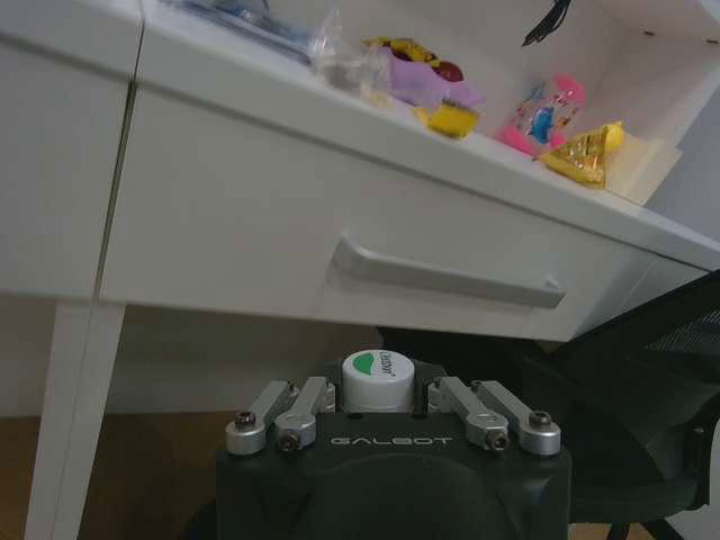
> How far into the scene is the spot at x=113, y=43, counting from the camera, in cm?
19.5cm
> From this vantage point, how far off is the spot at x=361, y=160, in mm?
273mm
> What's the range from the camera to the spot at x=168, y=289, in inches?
10.6in
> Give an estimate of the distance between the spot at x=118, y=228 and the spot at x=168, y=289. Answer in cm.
4.7cm
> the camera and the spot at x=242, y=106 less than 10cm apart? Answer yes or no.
no
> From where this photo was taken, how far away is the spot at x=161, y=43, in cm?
20.1cm
